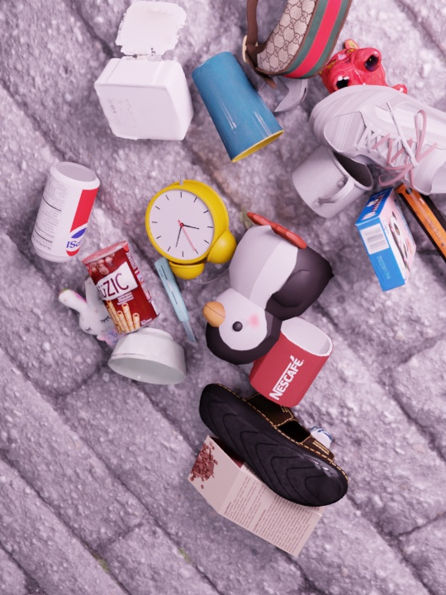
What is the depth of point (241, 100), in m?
0.922
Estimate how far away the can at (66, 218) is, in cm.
109.2
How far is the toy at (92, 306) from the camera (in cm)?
116.0
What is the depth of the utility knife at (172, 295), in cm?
112.4
